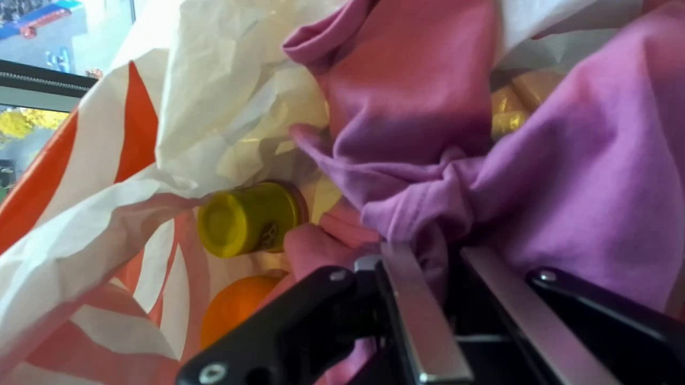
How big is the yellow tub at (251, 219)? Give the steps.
Real size: about 6.9 cm
Edges: (198, 233), (307, 208)
Apparent size = sqrt((307 - 198)^2 + (233 - 208)^2) = 112 px
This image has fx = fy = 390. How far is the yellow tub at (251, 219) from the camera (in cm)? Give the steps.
Distance = focal length * real size / apparent size = 390 * 6.9 / 112 = 24.0 cm
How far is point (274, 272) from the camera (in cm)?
27.8
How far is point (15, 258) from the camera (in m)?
0.158
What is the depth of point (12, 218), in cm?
17.9
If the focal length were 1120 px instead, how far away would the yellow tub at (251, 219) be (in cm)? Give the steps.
Distance = focal length * real size / apparent size = 1120 * 6.9 / 112 = 69.0 cm
